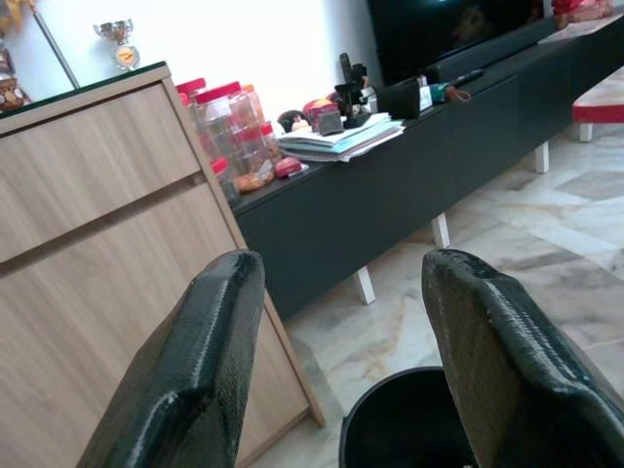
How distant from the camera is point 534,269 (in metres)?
1.240

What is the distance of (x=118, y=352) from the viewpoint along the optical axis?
2.252 ft

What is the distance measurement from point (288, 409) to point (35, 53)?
3.415 ft

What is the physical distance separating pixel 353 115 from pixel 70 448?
3.093ft

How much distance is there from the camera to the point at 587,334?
0.986 metres

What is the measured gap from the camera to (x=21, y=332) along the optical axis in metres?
0.601

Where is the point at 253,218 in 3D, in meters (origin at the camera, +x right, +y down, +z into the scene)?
(-0.142, -0.033, 0.926)

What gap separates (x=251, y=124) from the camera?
99.2cm

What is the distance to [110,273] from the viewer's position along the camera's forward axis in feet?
2.130

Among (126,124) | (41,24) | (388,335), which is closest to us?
(126,124)

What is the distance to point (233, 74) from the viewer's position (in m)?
1.219

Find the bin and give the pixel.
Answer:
[409,420]

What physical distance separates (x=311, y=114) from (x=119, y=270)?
2.198 feet

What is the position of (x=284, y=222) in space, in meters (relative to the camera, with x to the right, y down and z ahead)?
(-0.072, -0.025, 0.970)

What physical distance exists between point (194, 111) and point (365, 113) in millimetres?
446

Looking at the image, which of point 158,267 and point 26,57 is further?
point 26,57

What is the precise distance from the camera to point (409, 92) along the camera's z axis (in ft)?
3.700

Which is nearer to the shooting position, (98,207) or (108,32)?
(98,207)
